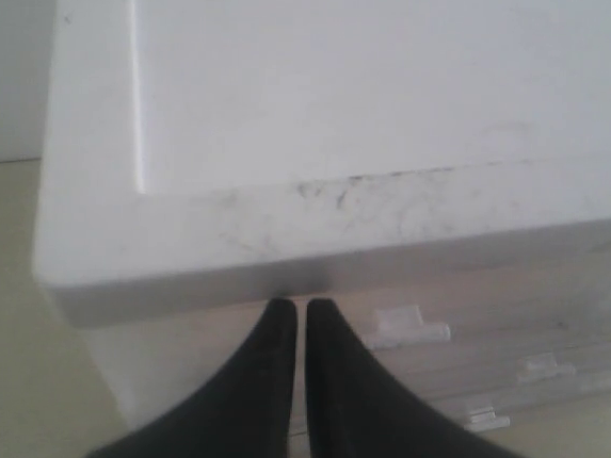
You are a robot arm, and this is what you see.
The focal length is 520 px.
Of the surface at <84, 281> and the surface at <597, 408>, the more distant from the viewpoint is the surface at <597, 408>.
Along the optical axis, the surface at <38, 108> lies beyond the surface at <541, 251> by 23.6 cm.
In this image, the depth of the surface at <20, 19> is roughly 31.1 cm.
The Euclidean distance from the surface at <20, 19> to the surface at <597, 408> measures 42.0 cm.
